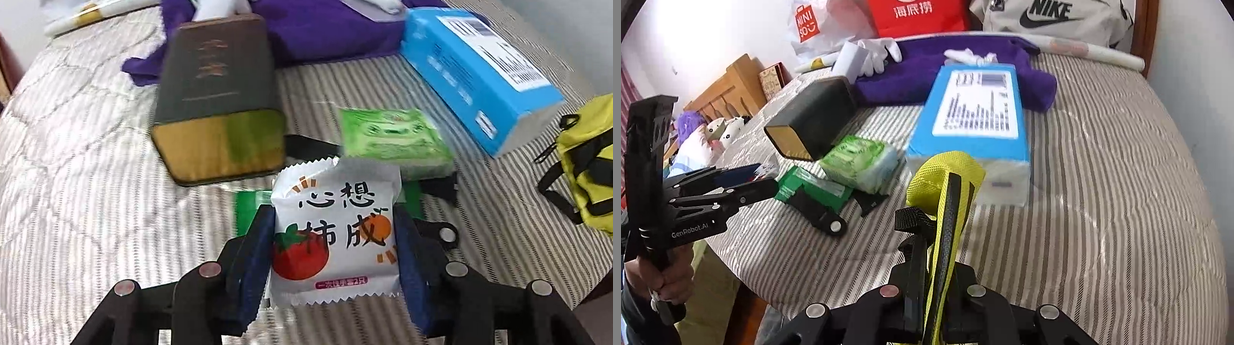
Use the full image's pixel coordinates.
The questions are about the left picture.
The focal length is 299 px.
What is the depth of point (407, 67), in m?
0.303
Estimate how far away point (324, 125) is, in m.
0.235
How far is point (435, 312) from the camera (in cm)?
6.2
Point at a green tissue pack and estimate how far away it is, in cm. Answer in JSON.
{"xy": [393, 140], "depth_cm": 19.5}
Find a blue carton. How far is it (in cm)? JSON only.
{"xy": [477, 77], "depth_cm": 21.2}
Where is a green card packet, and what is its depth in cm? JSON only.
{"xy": [247, 208], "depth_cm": 17.7}
